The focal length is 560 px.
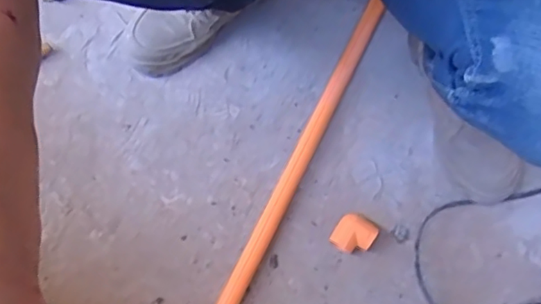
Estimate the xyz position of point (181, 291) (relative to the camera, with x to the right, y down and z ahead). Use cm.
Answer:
(-11.8, 18.4, 73.8)

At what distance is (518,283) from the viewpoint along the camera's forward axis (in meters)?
0.731

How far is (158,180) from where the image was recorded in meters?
0.779

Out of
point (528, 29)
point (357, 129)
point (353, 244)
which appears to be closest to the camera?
point (528, 29)

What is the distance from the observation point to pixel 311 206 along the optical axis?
762 millimetres

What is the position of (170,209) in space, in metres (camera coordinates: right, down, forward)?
(-0.137, 0.078, 0.765)

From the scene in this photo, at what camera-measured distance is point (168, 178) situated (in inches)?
30.78

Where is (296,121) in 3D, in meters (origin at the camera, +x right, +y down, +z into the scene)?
(0.037, -0.043, 0.802)

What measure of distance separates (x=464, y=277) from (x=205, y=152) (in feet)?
1.271

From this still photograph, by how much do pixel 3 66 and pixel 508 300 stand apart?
67.9 cm

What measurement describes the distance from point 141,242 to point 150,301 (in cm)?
7.8

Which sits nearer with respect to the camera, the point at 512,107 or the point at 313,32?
the point at 512,107

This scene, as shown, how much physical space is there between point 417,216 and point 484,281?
11.8cm

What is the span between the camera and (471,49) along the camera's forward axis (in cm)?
38.9

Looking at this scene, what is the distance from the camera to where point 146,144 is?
2.613 ft

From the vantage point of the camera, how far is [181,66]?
818 millimetres

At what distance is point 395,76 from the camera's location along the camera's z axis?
818mm

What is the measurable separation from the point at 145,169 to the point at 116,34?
0.686 feet

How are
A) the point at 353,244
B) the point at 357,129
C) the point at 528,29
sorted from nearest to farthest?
1. the point at 528,29
2. the point at 353,244
3. the point at 357,129

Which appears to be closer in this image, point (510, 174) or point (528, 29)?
point (528, 29)

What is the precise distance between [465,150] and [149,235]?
433 millimetres

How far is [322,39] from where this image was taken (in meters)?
0.834

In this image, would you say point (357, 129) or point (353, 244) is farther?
point (357, 129)
